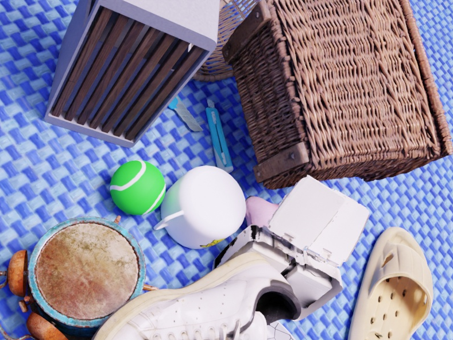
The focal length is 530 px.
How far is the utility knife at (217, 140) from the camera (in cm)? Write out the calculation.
Edge pixels: (208, 99), (226, 171)
Physical size parallel to the image plane ≈ 10.4 cm
Apparent size = sqrt((226 - 208)^2 + (171 - 99)^2) = 74 px
Depth = focal length * physical size / apparent size = 530 * 10.4 / 74 = 74.5 cm
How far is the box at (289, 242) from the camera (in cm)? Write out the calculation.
Edge pixels: (367, 210), (296, 319)
Physical size parallel to the image plane ≈ 15.9 cm
Apparent size = sqrt((367 - 296)^2 + (319 - 210)^2) = 130 px
Depth = focal length * physical size / apparent size = 530 * 15.9 / 130 = 64.8 cm
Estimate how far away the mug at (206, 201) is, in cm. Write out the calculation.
Edge pixels: (225, 171), (182, 245)
Physical size parallel to the image plane ≈ 10.6 cm
Apparent size = sqrt((225 - 182)^2 + (245 - 171)^2) = 86 px
Depth = focal length * physical size / apparent size = 530 * 10.6 / 86 = 65.3 cm
